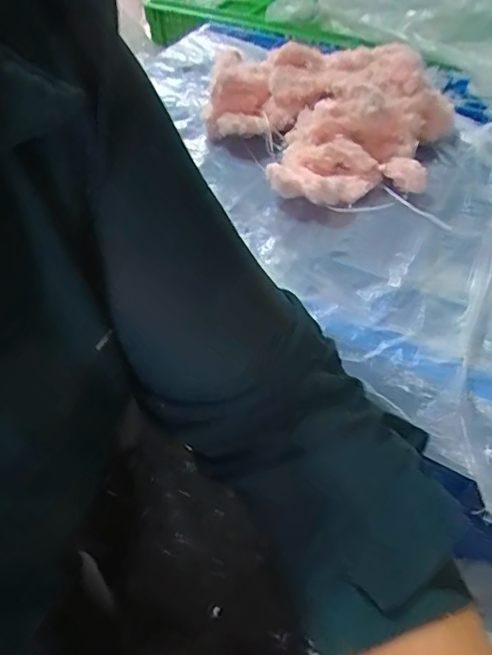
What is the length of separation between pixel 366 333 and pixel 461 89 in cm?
53.1

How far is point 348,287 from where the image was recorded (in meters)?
0.625

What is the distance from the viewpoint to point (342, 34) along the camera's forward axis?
2.991 ft

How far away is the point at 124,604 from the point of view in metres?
0.399

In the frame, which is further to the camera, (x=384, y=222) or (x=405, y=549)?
(x=384, y=222)

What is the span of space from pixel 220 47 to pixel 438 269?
0.600 meters

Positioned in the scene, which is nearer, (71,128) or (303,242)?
(71,128)

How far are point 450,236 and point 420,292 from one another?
0.096 meters

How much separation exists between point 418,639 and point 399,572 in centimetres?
2.7

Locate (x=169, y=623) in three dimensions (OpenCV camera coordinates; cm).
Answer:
(-5.9, 22.6, 39.9)

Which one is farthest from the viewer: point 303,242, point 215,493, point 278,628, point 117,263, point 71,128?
point 303,242

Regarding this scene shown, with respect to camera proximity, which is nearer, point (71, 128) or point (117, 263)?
point (71, 128)

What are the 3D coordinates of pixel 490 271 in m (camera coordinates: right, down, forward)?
(0.291, -0.067, 0.623)

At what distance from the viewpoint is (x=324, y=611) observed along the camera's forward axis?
24.5 cm

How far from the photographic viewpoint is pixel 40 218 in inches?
7.27

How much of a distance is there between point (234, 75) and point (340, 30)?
1.006 feet

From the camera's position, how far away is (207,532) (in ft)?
1.405

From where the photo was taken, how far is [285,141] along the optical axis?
0.775 meters

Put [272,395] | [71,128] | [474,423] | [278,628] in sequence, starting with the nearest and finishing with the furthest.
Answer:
[71,128]
[272,395]
[278,628]
[474,423]

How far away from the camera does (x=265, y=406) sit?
272mm

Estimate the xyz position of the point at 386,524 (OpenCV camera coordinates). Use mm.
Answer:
(65, 91, 241)

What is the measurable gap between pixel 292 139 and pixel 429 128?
0.652ft

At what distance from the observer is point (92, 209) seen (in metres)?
0.203
